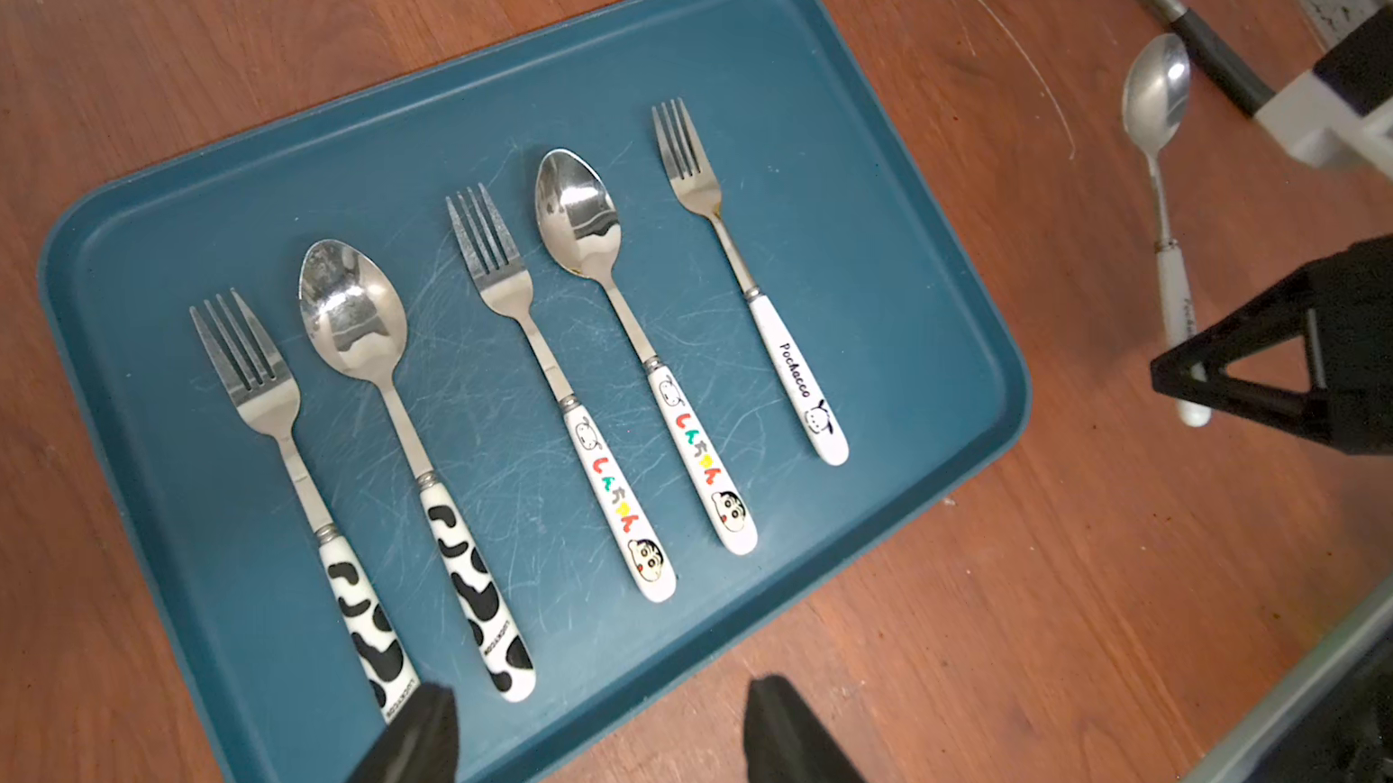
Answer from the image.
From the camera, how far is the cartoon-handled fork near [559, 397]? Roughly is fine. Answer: approximately 10 inches
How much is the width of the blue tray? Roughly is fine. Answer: approximately 15 inches
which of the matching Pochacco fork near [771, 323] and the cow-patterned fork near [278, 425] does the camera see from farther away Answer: the matching Pochacco fork
